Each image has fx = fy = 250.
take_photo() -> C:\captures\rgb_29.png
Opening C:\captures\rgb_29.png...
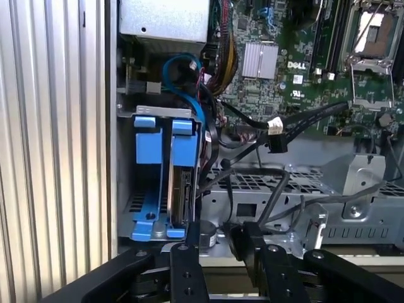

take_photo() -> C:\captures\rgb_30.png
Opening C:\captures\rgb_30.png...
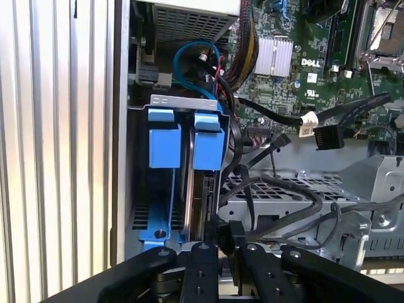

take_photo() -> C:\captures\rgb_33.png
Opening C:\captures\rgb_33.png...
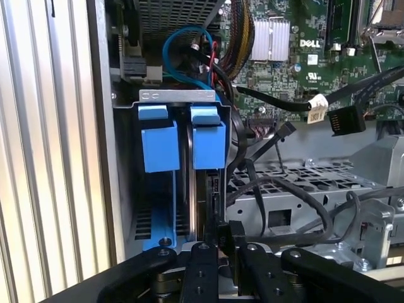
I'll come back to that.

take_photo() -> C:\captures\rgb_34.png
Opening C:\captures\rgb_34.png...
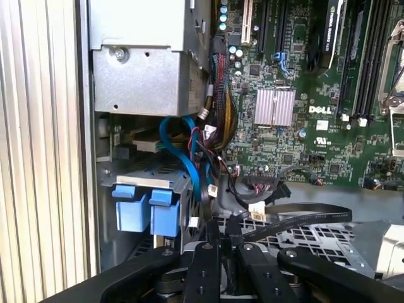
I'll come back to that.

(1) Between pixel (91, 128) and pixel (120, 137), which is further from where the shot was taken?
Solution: Pixel (120, 137).
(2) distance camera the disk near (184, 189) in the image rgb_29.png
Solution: It's roughly 22.5 centimeters from the lens.
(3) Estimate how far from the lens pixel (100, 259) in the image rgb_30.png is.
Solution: It's roughly 34.1 centimeters from the lens.
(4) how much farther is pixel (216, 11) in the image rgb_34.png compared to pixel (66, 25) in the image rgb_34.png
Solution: Approximately 11.7 centimeters.
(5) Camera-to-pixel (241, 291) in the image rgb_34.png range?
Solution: Around 10.6 centimeters.
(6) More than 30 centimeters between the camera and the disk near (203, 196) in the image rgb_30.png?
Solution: no
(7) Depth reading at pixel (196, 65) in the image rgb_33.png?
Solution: It's about 21.5 centimeters away.
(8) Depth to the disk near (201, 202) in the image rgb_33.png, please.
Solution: Roughly 16.5 centimeters.
